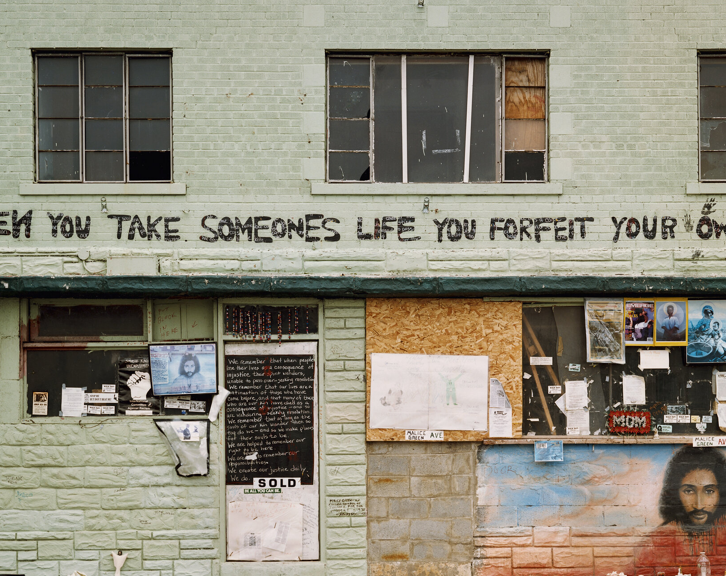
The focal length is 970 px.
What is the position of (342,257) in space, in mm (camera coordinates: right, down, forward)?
(-231, -351, 11312)

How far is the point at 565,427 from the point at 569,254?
2038mm

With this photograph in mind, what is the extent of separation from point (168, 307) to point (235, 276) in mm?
913

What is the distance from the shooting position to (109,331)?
11.5 m

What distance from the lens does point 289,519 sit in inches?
445

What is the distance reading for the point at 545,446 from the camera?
1125 cm

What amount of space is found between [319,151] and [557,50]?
306 centimetres

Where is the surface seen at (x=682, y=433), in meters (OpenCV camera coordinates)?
(3.79, 1.72, 11.36)

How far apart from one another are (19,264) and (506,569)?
6.62 meters

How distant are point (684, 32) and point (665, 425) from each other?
465 centimetres

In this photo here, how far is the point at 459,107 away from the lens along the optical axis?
1163 cm

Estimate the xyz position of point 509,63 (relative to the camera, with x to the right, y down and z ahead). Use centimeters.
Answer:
(175, -269, 1162)

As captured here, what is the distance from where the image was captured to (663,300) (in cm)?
1129

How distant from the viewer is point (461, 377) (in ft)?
37.2

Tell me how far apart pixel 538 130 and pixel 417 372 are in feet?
10.6

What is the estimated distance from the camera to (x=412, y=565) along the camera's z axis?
1122cm

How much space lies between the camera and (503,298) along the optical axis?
445 inches

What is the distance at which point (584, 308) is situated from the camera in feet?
37.2
